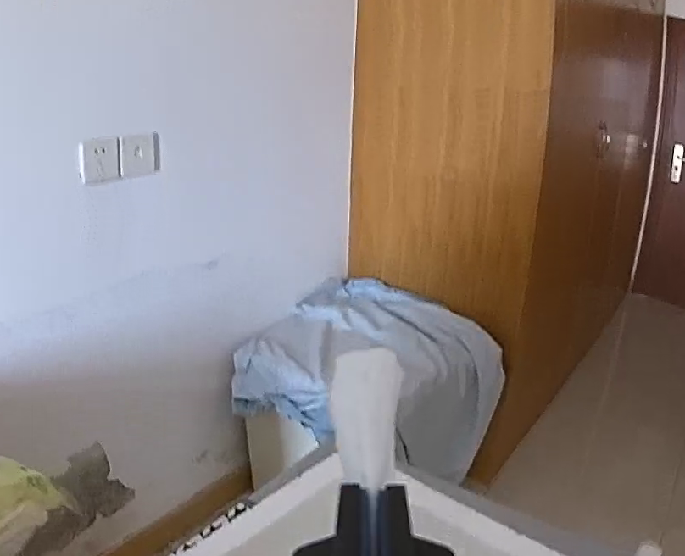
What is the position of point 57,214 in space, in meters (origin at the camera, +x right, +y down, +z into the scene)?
(-0.550, -0.141, 0.898)

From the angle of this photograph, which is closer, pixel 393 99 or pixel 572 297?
pixel 393 99

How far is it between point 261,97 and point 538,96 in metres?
0.671

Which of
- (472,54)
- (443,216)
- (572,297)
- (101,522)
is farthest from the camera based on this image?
(572,297)

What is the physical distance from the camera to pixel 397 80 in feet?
4.554

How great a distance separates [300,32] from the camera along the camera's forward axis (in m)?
1.263

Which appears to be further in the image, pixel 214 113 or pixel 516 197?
pixel 516 197

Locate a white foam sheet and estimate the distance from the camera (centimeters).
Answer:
[366,416], 13.7 centimeters

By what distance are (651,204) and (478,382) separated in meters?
2.661

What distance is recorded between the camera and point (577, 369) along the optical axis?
88.52 inches

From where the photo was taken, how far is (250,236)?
4.305 ft

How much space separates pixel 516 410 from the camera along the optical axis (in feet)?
5.128

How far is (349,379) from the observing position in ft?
0.501

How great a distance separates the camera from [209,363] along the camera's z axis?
1.295 m

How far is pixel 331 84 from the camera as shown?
4.609 ft

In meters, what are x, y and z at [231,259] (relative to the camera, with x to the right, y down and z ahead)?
(-0.276, -0.050, 1.284)

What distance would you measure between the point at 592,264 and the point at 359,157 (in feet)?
3.627

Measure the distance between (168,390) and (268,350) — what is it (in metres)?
0.272
